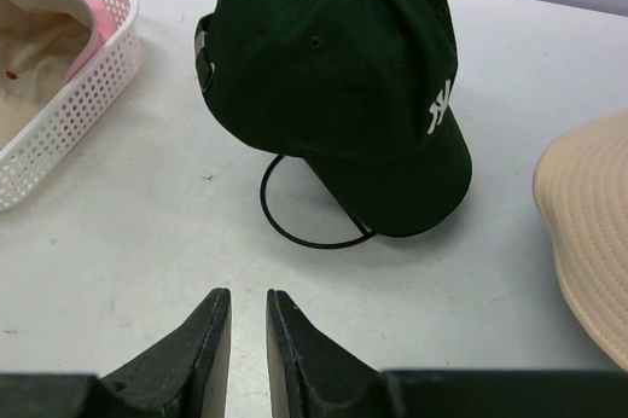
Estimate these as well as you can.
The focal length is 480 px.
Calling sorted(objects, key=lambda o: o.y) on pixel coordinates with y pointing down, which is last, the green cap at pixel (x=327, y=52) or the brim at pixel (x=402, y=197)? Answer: The brim.
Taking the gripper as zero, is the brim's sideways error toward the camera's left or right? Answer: Right.
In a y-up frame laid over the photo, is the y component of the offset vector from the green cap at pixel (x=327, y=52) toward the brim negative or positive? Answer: Negative.
